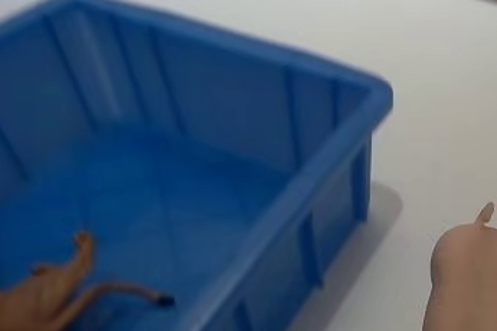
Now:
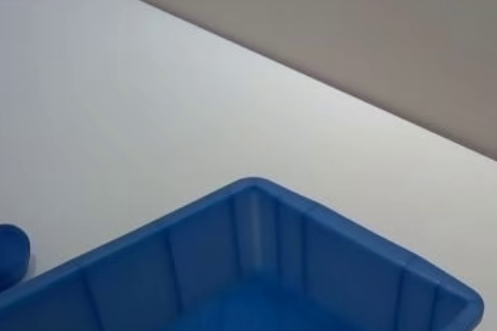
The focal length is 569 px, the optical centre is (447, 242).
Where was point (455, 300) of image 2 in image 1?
[356, 88]
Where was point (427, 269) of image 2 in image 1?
[317, 63]
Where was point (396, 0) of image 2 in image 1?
out of view
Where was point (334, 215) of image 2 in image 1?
[190, 22]
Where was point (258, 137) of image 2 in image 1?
out of view
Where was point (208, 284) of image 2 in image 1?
[53, 140]
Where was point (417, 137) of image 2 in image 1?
out of view
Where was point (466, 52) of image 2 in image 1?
out of view
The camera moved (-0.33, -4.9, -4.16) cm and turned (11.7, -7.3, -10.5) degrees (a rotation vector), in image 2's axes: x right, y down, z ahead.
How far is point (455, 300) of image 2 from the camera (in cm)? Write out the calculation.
Match in image 1: (356, 88)
Lens distortion: small
Without the rotation = (356, 88) rotated by (-11.7, 7.3, 10.5) degrees = (449, 201)
Disparity in y = 201 - 300 = -99 px
Pixels from centre = 201 - 242 = -41 px
Depth = (focal length · move down - pixels from centre · move ahead) / disparity = (569 · (-4.9) - (-41) · (-4.16)) / (-99) = (-2788.1 - 170.56) / (-99) = -2958.66 / (-99) = 29.9 cm
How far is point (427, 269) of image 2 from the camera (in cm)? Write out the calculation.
Match in image 1: (317, 63)
Lens distortion: small
Without the rotation = (317, 63) rotated by (-11.7, 7.3, 10.5) degrees = (418, 173)
Disparity in y = 173 - 269 = -96 px
Pixels from centre = 173 - 242 = -69 px
Depth = (focal length · move down - pixels from centre · move ahead) / disparity = (569 · (-4.9) - (-69) · (-4.16)) / (-96) = (-2788.1 - 287.04) / (-96) = -3075.14 / (-96) = 32.0 cm
